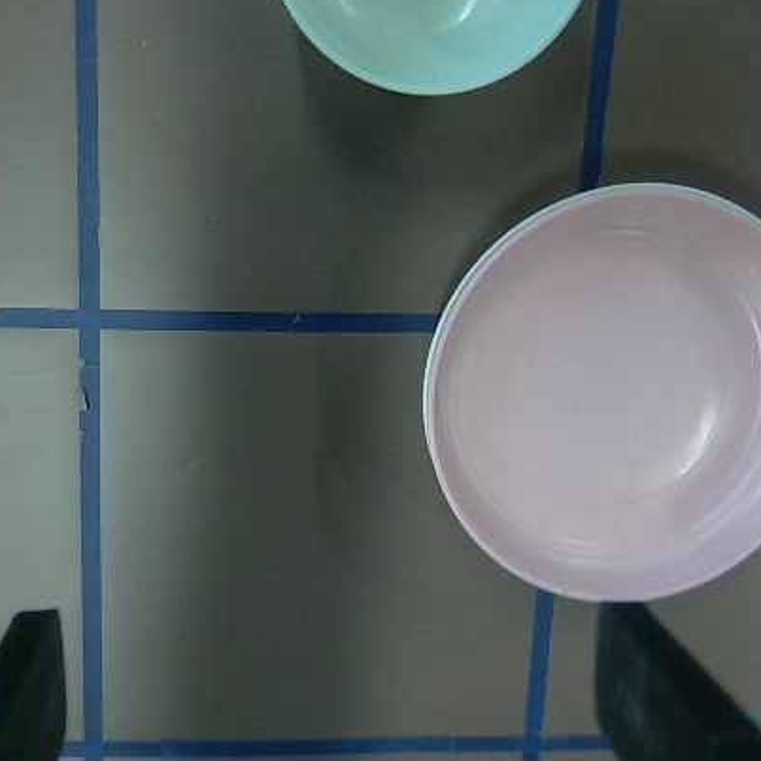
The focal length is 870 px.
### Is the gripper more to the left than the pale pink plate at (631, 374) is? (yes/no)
Yes.

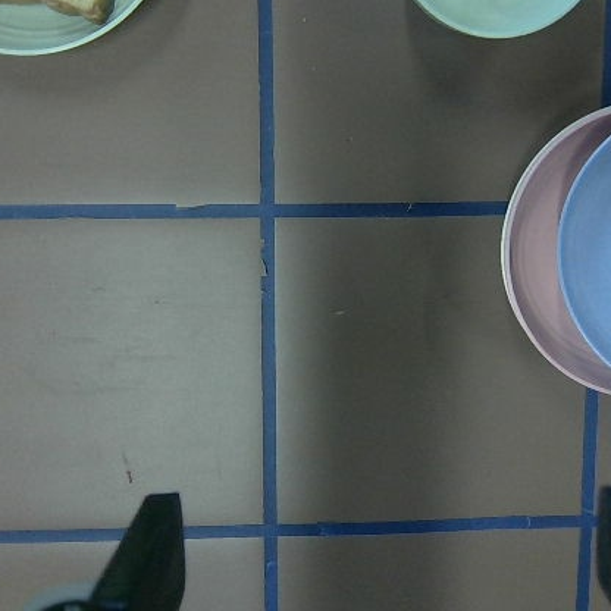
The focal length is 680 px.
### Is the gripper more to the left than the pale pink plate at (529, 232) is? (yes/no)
Yes.

